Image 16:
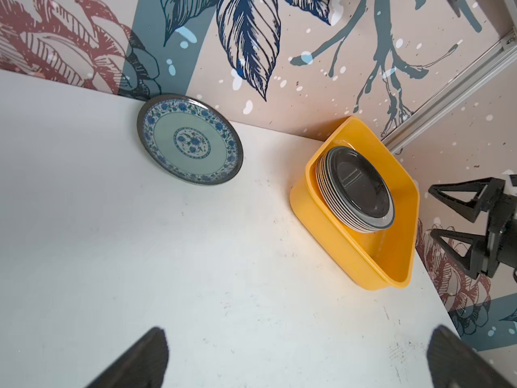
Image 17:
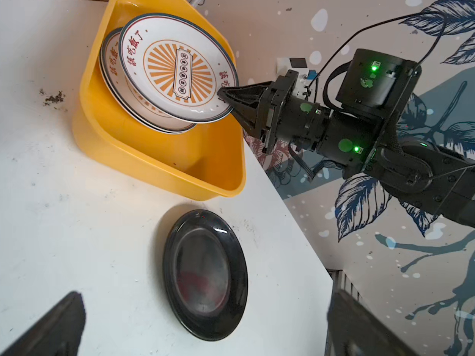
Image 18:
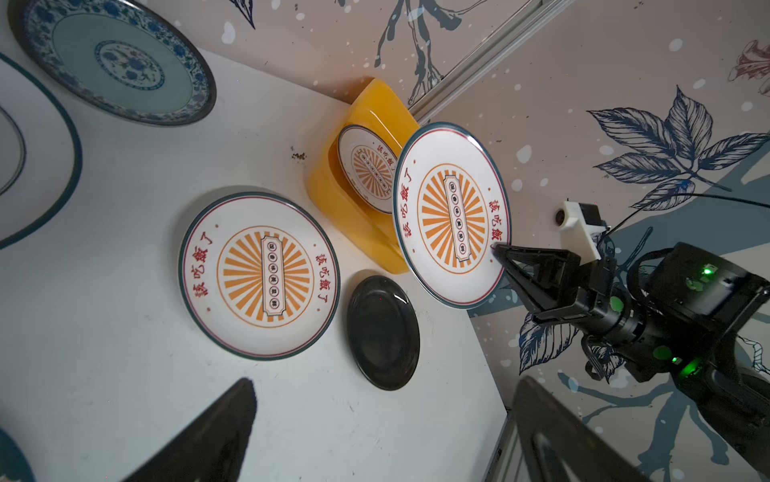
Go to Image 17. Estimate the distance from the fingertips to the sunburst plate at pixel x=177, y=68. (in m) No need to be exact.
Something like 0.33 m.
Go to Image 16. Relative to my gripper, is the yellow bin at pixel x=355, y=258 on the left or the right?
Going by the photo, right.
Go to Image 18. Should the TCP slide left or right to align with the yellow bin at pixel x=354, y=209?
Looks like left.
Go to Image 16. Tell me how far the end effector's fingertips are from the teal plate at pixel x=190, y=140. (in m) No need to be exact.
The teal plate at pixel x=190, y=140 is 0.36 m away.
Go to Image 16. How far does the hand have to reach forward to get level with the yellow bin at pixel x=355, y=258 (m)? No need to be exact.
Estimated 0.27 m.
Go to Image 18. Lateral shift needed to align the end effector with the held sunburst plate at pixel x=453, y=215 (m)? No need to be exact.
About 0.08 m right.
